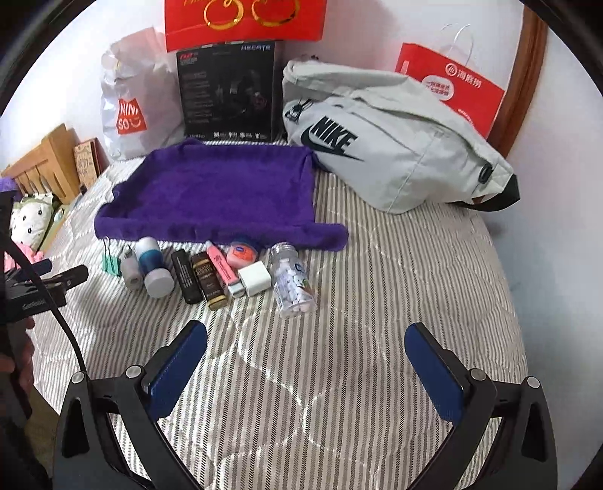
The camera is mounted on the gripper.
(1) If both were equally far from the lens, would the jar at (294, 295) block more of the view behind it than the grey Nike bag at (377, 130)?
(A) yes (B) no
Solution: B
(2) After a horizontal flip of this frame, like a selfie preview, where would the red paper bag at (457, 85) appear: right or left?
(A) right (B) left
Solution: B
